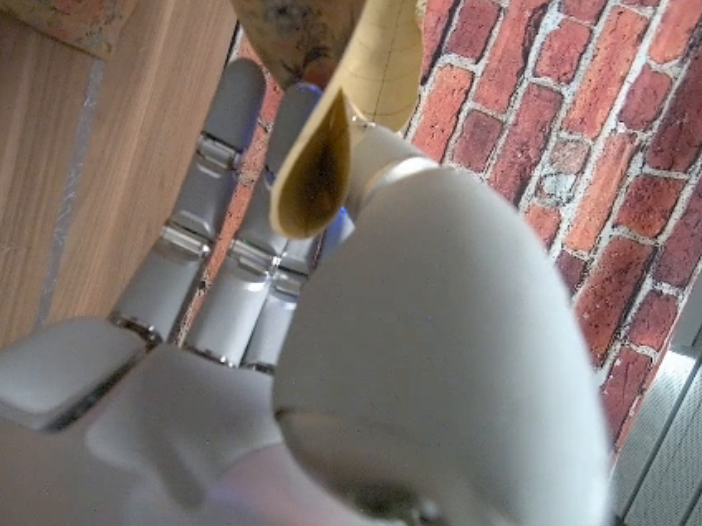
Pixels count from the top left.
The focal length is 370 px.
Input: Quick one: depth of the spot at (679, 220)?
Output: 61.8 centimetres
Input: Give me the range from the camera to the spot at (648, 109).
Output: 64.9 centimetres
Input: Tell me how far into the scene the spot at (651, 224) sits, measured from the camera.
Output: 63.1 centimetres
